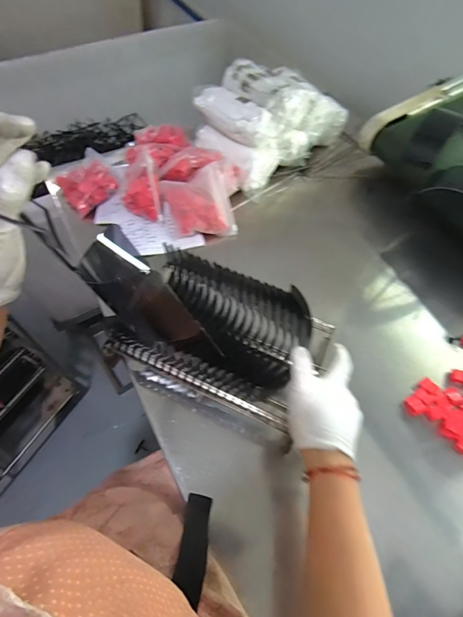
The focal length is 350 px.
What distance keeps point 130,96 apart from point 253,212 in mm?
1120

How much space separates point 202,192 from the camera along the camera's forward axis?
0.676 m

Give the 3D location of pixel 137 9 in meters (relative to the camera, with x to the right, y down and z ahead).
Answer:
(-0.587, -1.864, 2.157)

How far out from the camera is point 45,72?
4.195 ft

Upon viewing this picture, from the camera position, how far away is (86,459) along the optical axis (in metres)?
1.278

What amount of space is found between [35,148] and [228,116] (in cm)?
99.8

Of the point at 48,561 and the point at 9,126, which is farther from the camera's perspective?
the point at 9,126

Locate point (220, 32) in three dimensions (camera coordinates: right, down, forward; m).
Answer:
(-0.046, -1.183, 1.487)

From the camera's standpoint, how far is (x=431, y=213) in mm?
639

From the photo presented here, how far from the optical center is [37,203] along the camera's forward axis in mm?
806

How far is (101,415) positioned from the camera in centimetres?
132.4

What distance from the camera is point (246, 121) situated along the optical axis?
28.38 inches

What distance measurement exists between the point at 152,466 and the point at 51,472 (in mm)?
908

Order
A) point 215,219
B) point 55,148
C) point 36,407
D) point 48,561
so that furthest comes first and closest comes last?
point 55,148
point 36,407
point 215,219
point 48,561

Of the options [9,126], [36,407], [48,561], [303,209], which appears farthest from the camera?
[36,407]

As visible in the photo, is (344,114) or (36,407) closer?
(344,114)

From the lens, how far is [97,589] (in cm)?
22.5

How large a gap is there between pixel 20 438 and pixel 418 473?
1.422 metres

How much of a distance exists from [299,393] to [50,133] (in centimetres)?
147.4

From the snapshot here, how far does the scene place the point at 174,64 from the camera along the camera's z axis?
1505 mm

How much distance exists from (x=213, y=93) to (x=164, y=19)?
2.056 m

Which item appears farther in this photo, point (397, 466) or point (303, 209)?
point (397, 466)

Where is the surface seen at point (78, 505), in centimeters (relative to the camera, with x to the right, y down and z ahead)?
(-18.4, 23.7, 41.7)
